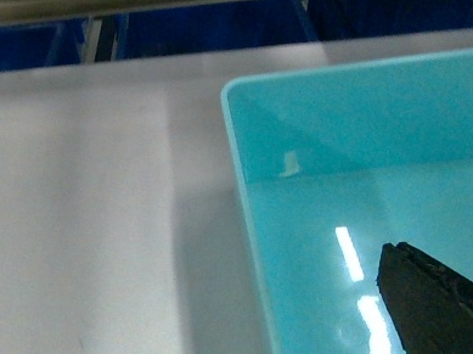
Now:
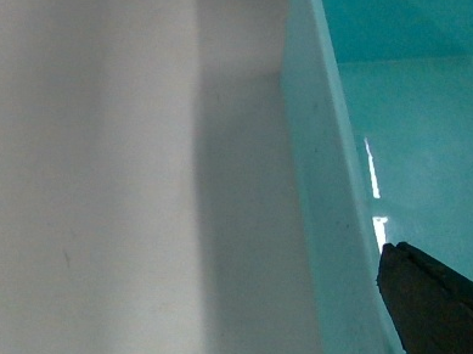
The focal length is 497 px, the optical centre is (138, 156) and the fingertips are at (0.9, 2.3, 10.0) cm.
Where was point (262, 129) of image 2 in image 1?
[225, 233]
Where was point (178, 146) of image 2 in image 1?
[161, 249]
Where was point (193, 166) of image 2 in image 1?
[174, 264]
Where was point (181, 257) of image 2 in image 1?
[168, 336]
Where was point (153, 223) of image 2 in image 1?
[145, 310]
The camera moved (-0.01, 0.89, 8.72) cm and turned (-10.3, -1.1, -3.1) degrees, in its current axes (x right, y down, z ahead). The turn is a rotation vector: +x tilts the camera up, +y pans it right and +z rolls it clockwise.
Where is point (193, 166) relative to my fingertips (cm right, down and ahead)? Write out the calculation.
Match in image 1: (174, 264)
Lens distortion: small
With the camera's turn undone = (174, 264) rotated by (10.3, 1.1, 3.1) degrees = (179, 175)
Parallax in x = 179 - 193 = -14 px
Pixels from centre = 179 - 138 = 41 px
Depth = (focal length * move right - pixels from centre * move ahead) / parallax = (497 * (-0.01) - 41 * 8.72) / (-14) = (-4.97 - 357.52) / (-14) = -362.49 / (-14) = 25.9 cm
Right of the camera = (x - centre x) * depth / focal length = (193 - 138) * 25.9 / 497 = 2.9 cm
Down from the camera = (y - centre y) * depth / focal length = (166 - 156) * 25.9 / 497 = 0.5 cm
Offset = (right, down, depth) - fingertips = (2.9, 0.5, 25.9) - (0.9, 2.3, 10.0) = (2.0, -1.8, 15.9) cm
Between the fingers? no
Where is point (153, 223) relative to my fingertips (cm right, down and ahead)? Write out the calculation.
Match in image 1: (145, 310)
Lens distortion: small
With the camera's turn undone = (145, 310) rotated by (10.3, 1.1, 3.1) degrees = (148, 217)
Parallax in y = 217 - 223 = -6 px, too small to triangulate
Depth by eye ≈ 24.1 cm
Right of the camera = (x - centre x) * depth / focal length = (153 - 138) * 24.1 / 497 = 0.7 cm
Down from the camera = (y - centre y) * depth / focal length = (223 - 156) * 24.1 / 497 = 3.2 cm
Offset = (right, down, depth) - fingertips = (0.7, 3.2, 24.1) - (0.9, 2.3, 10.0) = (-0.2, 0.9, 14.1) cm
Between the fingers? no
